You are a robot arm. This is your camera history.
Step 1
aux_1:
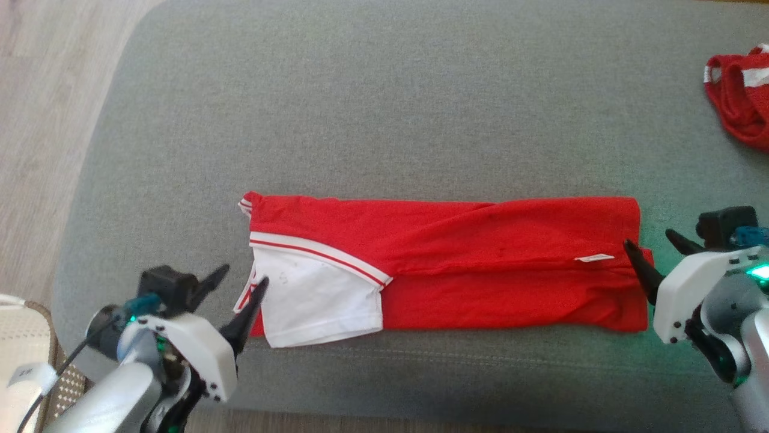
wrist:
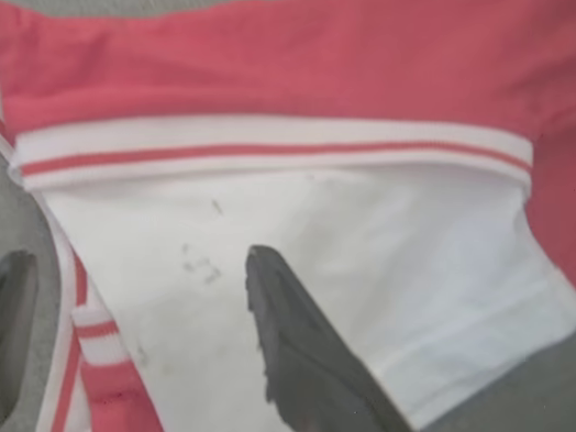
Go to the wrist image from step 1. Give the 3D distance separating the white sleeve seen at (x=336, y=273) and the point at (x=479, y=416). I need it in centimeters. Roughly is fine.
Roughly 8 centimetres.
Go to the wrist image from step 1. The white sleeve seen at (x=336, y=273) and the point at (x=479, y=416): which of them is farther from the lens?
That's the point at (x=479, y=416).
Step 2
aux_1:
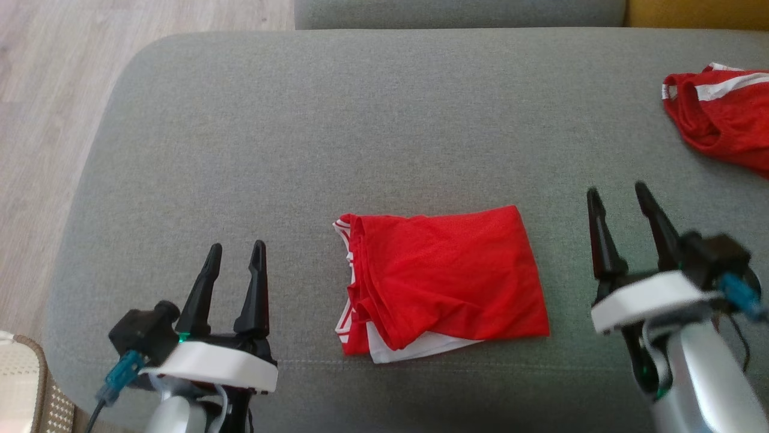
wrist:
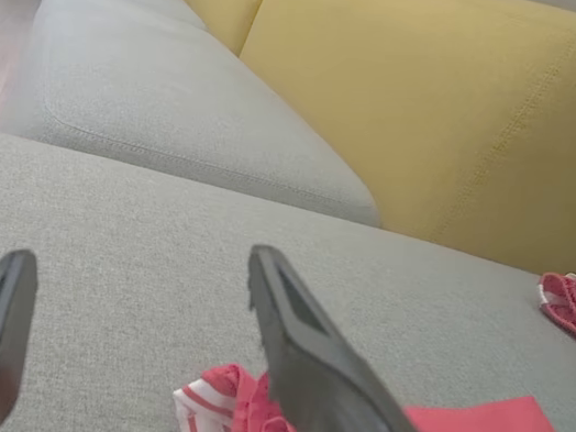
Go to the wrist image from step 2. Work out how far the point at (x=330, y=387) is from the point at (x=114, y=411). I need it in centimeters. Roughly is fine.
20 centimetres
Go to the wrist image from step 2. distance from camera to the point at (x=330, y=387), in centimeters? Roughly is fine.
I'd estimate 8 centimetres.
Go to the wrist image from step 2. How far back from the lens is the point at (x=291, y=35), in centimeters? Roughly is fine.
Around 140 centimetres.
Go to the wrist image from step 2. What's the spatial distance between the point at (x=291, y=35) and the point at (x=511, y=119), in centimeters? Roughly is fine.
Close to 73 centimetres.
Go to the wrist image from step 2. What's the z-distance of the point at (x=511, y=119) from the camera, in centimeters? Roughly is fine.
Around 81 centimetres.
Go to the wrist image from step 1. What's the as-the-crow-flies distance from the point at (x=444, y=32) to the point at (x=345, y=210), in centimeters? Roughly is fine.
They're about 9 centimetres apart.
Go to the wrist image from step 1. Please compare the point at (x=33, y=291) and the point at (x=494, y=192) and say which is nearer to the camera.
The point at (x=33, y=291), I think.
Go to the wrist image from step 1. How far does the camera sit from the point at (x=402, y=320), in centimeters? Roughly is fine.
I'd say 17 centimetres.
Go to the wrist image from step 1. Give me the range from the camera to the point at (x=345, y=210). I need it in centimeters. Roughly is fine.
It's 16 centimetres away.
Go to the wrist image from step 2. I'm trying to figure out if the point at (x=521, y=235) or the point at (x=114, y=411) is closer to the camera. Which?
the point at (x=114, y=411)
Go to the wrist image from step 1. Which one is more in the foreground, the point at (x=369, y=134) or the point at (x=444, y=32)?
The closer one is the point at (x=369, y=134).
